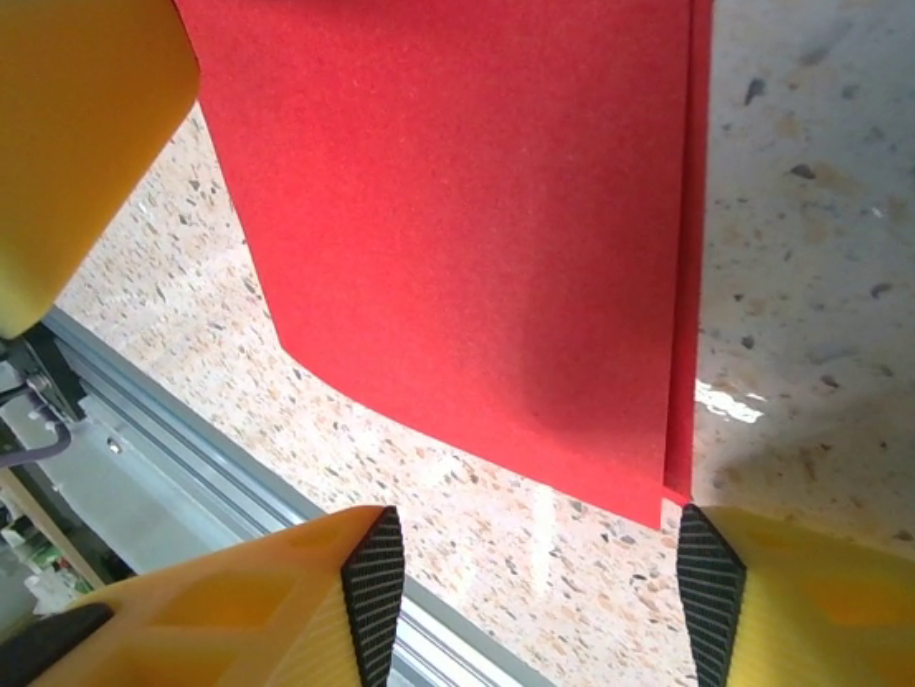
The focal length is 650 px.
Question: Tell me whether the red sheet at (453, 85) is above or below the gripper axis in the wrist view, and how far.
(A) down: 6cm
(B) up: 6cm
Answer: B

Question: Compute the lateral displacement of the red sheet from the center of the fingertips. Answer in cm. Roughly is fine.
Answer: left: 1cm

Question: How far should I advance the hand so its fingertips are level with the red sheet in cm? Roughly is fine.
Answer: 2cm

